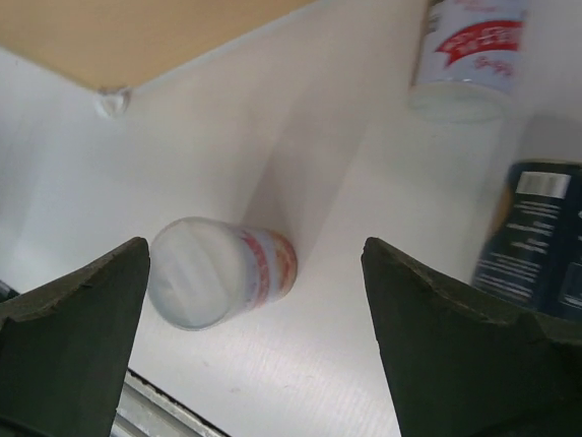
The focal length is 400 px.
Q1. If the fingertips moved straight toward the tall can at (476, 10) and could travel 14 cm, would they fall short of it? Answer in JSON.
A1. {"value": true}

Q2. Keeping the gripper fixed, which way in the image must the short dark can at (528, 266) be moved to line up with it: left or right? Answer in JSON.
A2. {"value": "left"}

Q3. The short dark can at (528, 266) remains still. In the picture, must the tall can at (476, 10) travel down or up to get to it? Answer in JSON.
A3. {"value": "down"}

